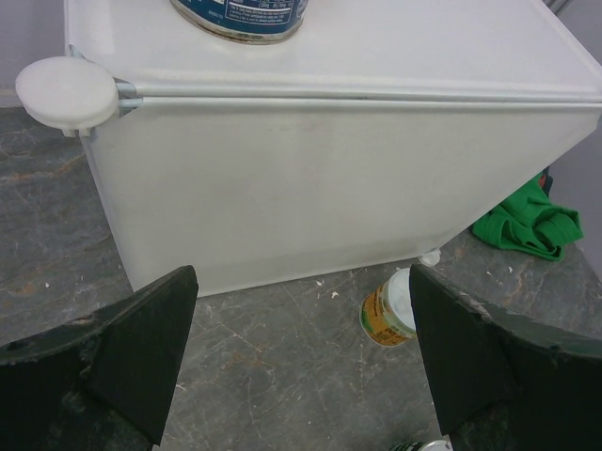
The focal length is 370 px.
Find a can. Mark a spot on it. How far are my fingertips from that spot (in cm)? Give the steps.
Where the fingertips would meet: pixel (300, 272), depth: about 14.9 cm
Can: pixel (241, 21), depth: about 19.6 cm
Forward = object depth - fingertip depth = 19.6 - 14.9 = 4.7 cm
Right of the fingertips: about -3.3 cm
Down from the fingertips: about -12.9 cm
Total distance = sqrt(forward^2 + right^2 + down^2) = sqrt(4.7^2 + (-3.3)^2 + (-12.9)^2) = 14.1 cm
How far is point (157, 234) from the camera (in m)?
0.27
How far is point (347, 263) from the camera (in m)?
0.47
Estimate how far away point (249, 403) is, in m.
0.39
